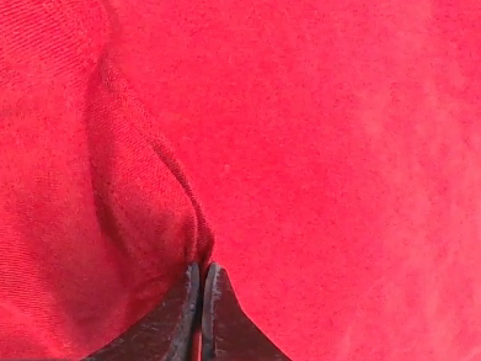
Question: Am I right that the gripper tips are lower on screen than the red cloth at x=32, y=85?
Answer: yes

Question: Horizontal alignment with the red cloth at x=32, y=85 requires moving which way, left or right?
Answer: left

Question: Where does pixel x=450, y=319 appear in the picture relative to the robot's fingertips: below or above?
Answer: below

